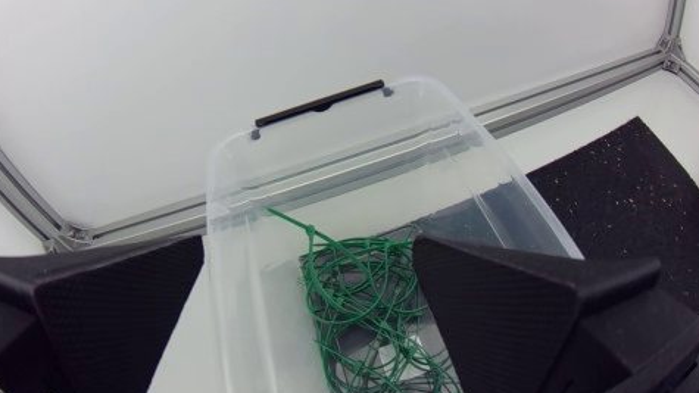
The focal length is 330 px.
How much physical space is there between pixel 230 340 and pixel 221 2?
0.923 feet

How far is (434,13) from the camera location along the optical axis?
33.2 cm

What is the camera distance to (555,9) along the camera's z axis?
14.52 inches

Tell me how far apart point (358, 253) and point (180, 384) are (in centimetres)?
24.6

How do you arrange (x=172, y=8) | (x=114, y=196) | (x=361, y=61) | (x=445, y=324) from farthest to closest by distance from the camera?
(x=114, y=196)
(x=361, y=61)
(x=172, y=8)
(x=445, y=324)

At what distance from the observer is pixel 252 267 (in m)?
0.220

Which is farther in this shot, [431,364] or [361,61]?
[361,61]

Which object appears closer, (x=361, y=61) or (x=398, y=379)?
(x=398, y=379)

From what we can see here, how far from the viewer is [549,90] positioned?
0.448m

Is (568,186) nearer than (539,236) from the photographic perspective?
No

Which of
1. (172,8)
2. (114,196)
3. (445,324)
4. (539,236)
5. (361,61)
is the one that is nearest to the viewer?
(445,324)

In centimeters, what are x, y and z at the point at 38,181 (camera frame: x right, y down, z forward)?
(-42.8, -0.4, 31.5)

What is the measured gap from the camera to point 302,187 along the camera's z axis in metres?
0.414

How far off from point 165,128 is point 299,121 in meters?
0.191

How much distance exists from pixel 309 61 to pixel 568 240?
298 millimetres

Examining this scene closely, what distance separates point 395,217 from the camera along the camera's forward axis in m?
0.400

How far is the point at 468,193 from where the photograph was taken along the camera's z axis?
0.787 ft

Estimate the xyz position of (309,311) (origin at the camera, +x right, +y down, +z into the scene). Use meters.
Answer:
(-0.035, 0.109, 0.300)

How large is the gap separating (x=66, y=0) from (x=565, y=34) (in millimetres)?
663

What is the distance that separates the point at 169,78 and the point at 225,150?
0.137m

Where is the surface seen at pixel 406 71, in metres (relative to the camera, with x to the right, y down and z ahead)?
(0.073, -0.150, 0.383)

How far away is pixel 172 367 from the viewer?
30.5 cm

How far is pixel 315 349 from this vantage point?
281 mm
